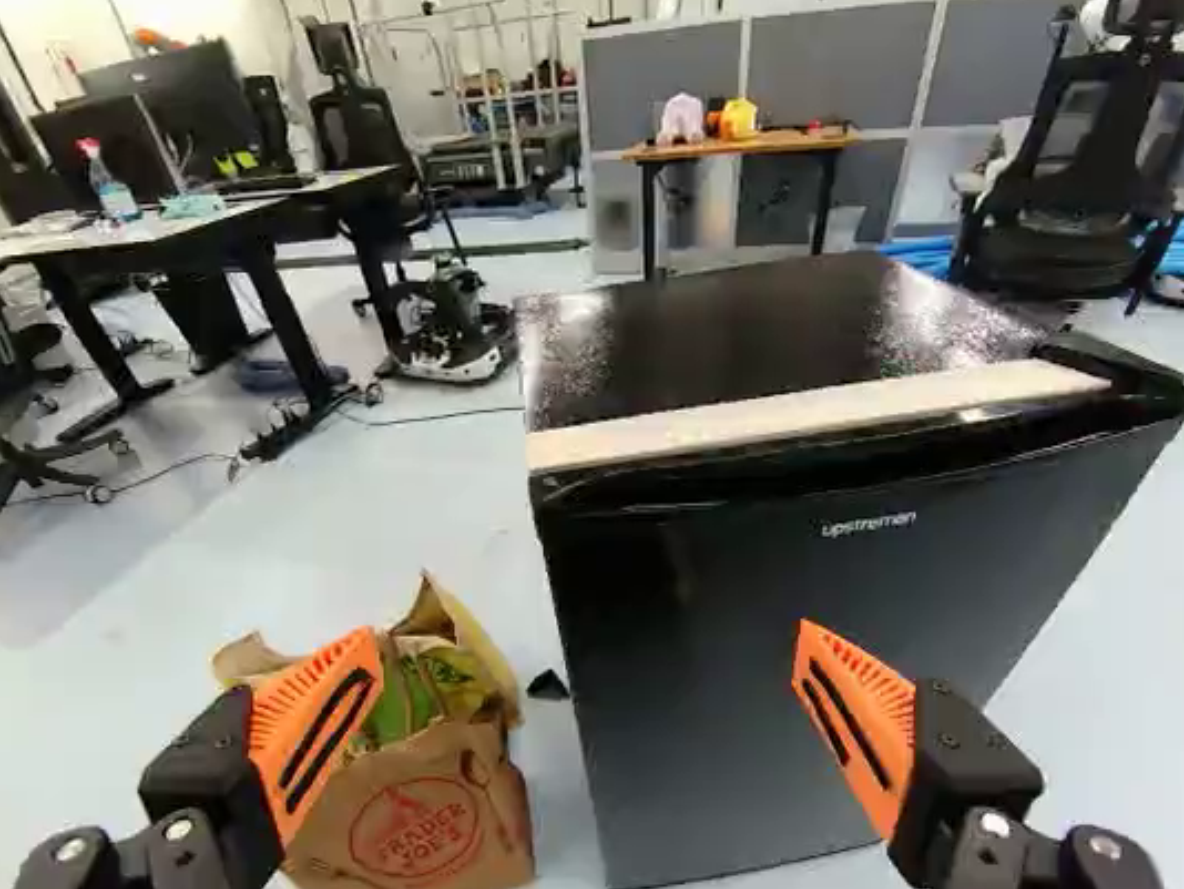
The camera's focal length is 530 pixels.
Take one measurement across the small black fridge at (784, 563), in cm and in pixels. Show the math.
True span ≈ 44.4 cm
Opposite edges: (554, 597), (1115, 515)
Apparent span = √((1115 − 554)² + (597 − 515)²) = 567 px
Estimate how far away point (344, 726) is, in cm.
16.1
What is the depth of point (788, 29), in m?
2.301
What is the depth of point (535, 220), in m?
4.691
